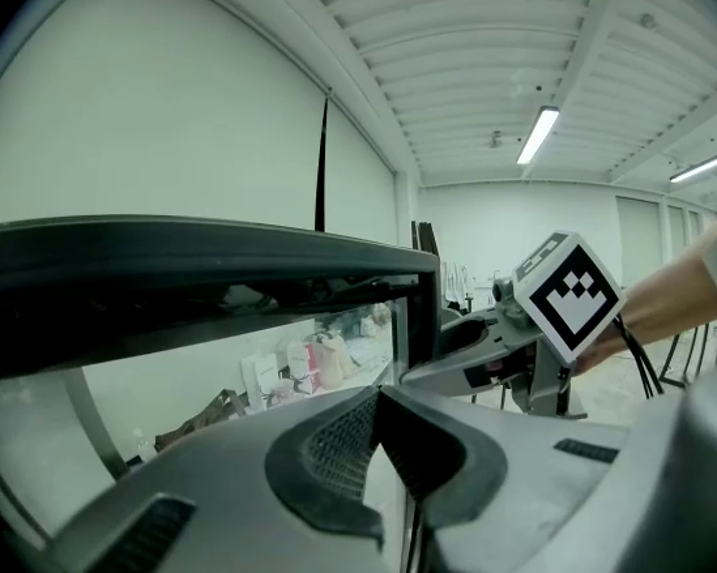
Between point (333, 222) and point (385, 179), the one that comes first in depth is point (333, 222).
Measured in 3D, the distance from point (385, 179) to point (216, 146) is 2.40 m.
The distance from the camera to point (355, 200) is 1.88 m.
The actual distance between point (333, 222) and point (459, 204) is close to 3.03 m.
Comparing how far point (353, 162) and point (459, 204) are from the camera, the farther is point (459, 204).
